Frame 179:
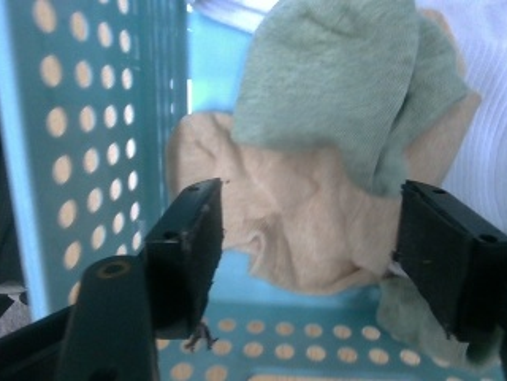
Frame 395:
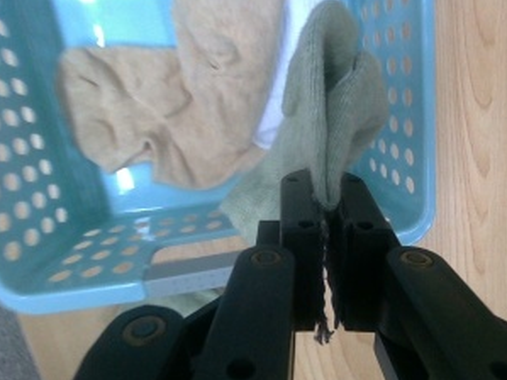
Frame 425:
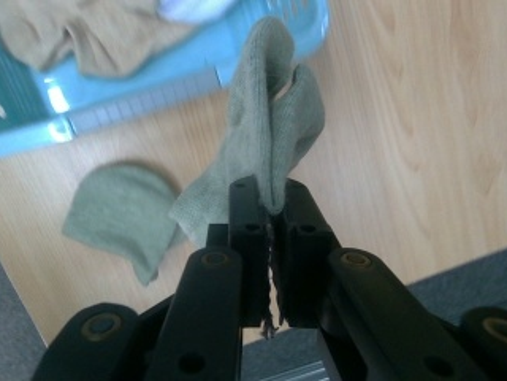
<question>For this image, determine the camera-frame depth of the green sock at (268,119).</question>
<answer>around 10.2 cm</answer>
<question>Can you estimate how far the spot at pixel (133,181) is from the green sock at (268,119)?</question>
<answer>around 16.9 cm</answer>
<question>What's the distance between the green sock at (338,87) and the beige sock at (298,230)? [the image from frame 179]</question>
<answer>around 7.4 cm</answer>
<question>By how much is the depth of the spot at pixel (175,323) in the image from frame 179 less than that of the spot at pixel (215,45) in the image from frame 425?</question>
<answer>17.3 cm</answer>
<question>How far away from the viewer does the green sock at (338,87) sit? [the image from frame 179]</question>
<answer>around 14.3 cm</answer>
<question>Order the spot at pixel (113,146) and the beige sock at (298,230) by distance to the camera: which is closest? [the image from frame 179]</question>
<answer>the spot at pixel (113,146)</answer>
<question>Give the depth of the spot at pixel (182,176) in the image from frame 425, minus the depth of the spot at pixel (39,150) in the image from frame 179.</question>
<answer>16.7 cm</answer>
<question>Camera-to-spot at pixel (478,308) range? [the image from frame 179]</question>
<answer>around 7.0 cm</answer>
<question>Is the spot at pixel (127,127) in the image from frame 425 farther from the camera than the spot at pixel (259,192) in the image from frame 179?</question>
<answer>yes</answer>
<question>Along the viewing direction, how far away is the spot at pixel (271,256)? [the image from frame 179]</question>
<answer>around 17.8 cm</answer>
